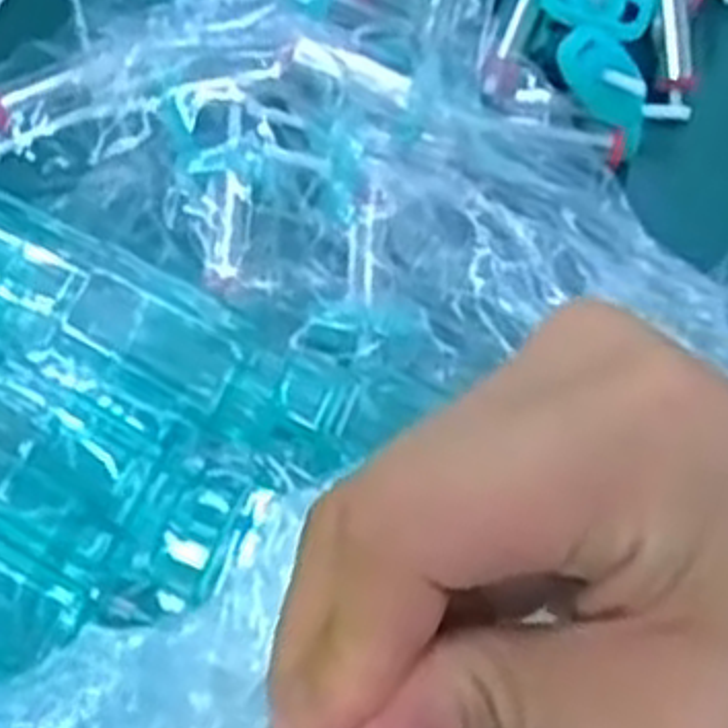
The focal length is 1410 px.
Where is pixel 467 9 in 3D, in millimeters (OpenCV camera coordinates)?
(31, -105, 414)

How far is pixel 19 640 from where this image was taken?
0.331 m

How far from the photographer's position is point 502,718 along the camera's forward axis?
22.8cm

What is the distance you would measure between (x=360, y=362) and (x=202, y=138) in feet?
0.239

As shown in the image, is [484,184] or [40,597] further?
[484,184]

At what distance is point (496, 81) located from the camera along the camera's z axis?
0.406m

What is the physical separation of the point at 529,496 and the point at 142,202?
0.186m

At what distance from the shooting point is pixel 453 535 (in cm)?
21.1

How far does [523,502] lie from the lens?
210mm

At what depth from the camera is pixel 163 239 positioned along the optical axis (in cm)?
36.4

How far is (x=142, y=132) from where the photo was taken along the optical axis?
372 millimetres

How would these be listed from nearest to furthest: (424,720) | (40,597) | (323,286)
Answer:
(424,720) → (40,597) → (323,286)

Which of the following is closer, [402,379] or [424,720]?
[424,720]

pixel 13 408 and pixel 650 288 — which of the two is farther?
pixel 650 288

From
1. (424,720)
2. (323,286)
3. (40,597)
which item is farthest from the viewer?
(323,286)

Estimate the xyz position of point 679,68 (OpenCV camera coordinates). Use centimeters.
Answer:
(9.7, -9.1, 43.7)

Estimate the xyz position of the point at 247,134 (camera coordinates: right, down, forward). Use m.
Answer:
(-0.031, -0.061, 0.370)

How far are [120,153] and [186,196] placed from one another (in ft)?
0.076

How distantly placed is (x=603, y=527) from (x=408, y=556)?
2.9cm

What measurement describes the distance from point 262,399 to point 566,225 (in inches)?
3.83

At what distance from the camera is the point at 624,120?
42.1 cm

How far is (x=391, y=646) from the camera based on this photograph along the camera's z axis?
0.218 metres

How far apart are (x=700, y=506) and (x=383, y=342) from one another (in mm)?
164
